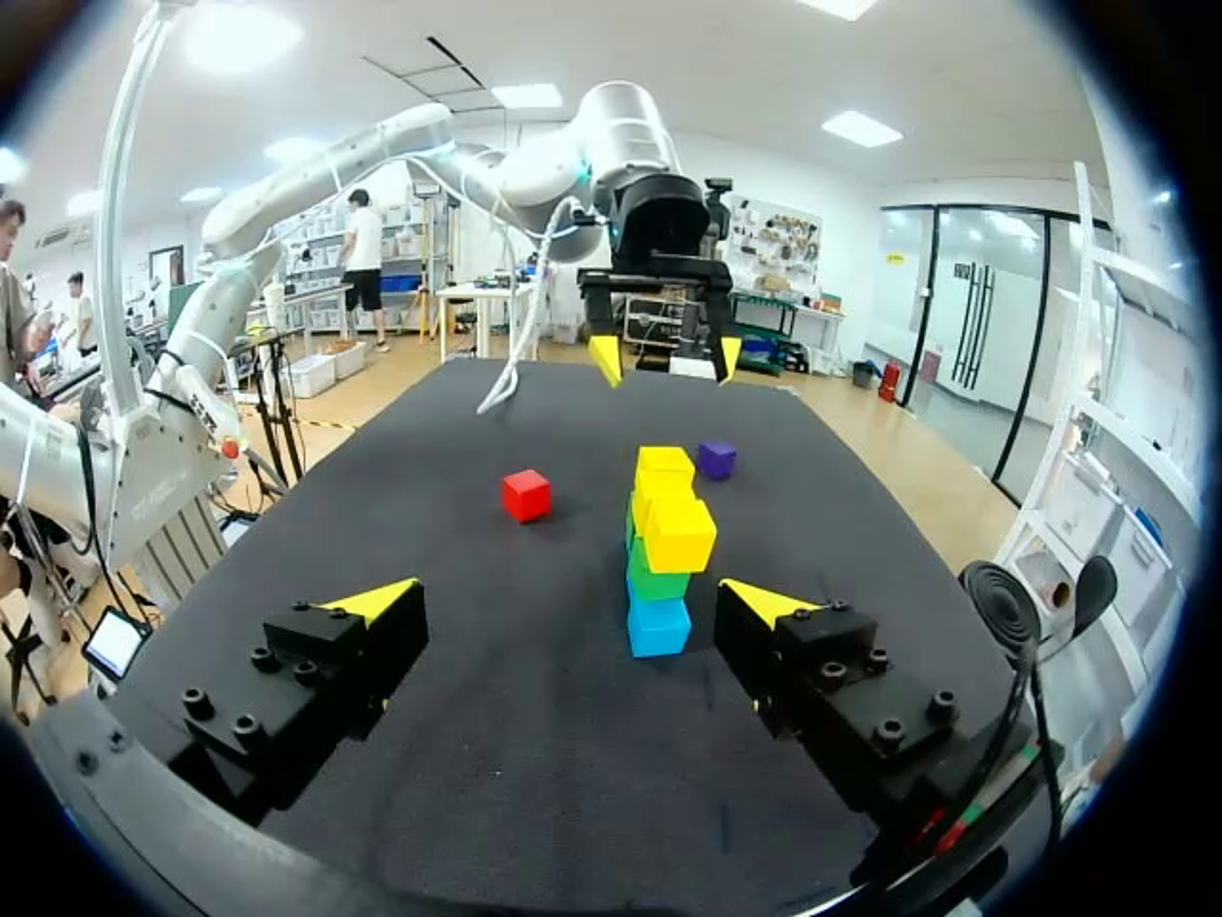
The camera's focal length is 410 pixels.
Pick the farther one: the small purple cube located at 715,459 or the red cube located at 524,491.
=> the small purple cube
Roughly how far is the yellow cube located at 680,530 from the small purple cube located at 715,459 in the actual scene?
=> roughly 9.0 inches
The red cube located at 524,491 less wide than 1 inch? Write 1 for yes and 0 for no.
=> 0
